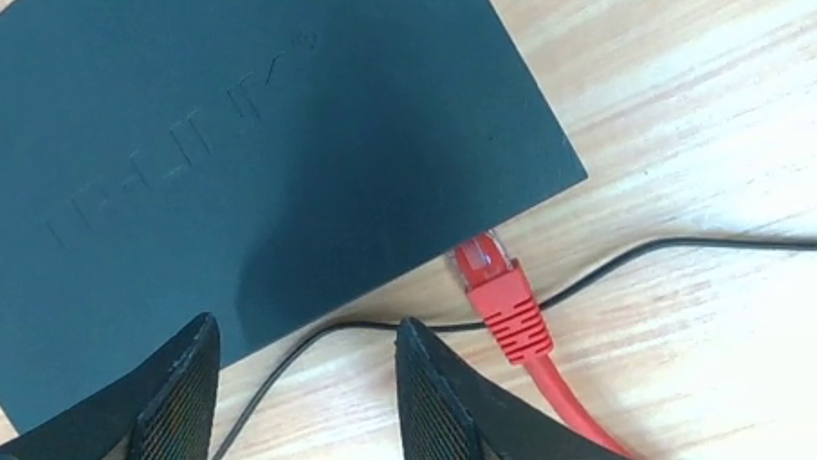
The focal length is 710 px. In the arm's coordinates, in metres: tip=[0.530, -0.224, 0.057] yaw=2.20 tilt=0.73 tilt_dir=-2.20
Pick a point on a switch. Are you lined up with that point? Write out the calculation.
Switch: at (211, 128)
Where the gripper would land if lowered vertically: (320, 322)
Error right in the image ≈ -0.025 m
Error up in the image ≈ 0.043 m
Image right, in the arm's axes = (cos(yaw), sin(yaw)) = (cos(2.20), sin(2.20)) = (-0.589, 0.808)
Image up, in the arm's axes = (-sin(yaw), cos(yaw)) = (-0.808, -0.589)
Move = error right × image right + error up × image up = -0.025 × (-0.589, 0.808) + 0.043 × (-0.808, -0.589) = (-0.020, -0.046) m
New position = tip + move = (0.530, -0.224) + (-0.020, -0.046) = (0.510, -0.270) m
Distance to move = √((-0.020)² + (-0.046)²) = 0.050 m
Lined up (within 0.02 m)? 0.050 ≥ 0.02, so no
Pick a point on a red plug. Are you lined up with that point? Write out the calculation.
Red plug: at (498, 296)
Where the gripper would land if lowered vertically: (320, 322)
Error right in the image ≈ 0.039 m
Error up in the image ≈ 0.006 m
Image right, in the arm's axes = (cos(yaw), sin(yaw)) = (cos(2.20), sin(2.20)) = (-0.589, 0.808)
Image up, in the arm's axes = (-sin(yaw), cos(yaw)) = (-0.808, -0.589)
Move = error right × image right + error up × image up = 0.039 × (-0.589, 0.808) + 0.006 × (-0.808, -0.589) = (-0.028, 0.028) m
New position = tip + move = (0.530, -0.224) + (-0.028, 0.028) = (0.502, -0.196) m
Distance to move = √((-0.028)² + 0.028²) = 0.040 m
Lined up (within 0.02 m)? 0.040 ≥ 0.02, so no
